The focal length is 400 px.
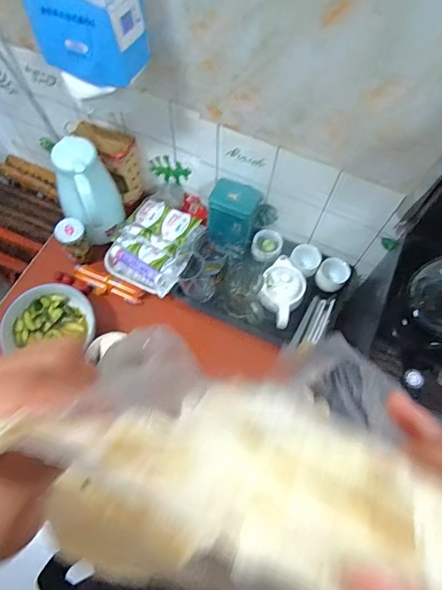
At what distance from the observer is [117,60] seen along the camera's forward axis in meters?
0.604

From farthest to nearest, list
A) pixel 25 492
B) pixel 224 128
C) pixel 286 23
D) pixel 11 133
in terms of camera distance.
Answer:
pixel 11 133
pixel 224 128
pixel 286 23
pixel 25 492

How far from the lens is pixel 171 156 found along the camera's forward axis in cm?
88.2

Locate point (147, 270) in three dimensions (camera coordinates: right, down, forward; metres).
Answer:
(-0.161, -0.054, 0.888)

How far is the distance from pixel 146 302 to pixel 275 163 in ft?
1.329

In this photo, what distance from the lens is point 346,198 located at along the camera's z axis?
85.1 centimetres

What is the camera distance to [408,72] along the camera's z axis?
51.3 cm

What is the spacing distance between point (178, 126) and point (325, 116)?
1.007ft

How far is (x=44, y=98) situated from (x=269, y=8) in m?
0.585

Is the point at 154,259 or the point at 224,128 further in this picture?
the point at 154,259

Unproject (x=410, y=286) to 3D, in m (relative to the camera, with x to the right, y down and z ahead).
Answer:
(0.298, -0.014, 0.634)

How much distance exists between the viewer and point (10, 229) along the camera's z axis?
3.786 feet

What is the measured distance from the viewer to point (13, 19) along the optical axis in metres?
0.756

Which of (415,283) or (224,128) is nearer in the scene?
(415,283)

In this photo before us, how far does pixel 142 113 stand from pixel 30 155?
1.648 ft

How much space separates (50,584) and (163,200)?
0.760 metres

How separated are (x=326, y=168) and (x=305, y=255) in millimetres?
234

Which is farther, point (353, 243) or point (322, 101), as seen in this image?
point (353, 243)

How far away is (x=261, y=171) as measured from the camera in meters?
0.801

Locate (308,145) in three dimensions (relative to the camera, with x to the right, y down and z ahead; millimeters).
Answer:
(152, -259, 699)

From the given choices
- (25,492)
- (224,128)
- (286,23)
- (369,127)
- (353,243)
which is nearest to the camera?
(25,492)

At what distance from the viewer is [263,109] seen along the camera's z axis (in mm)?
677

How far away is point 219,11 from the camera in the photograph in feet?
1.841
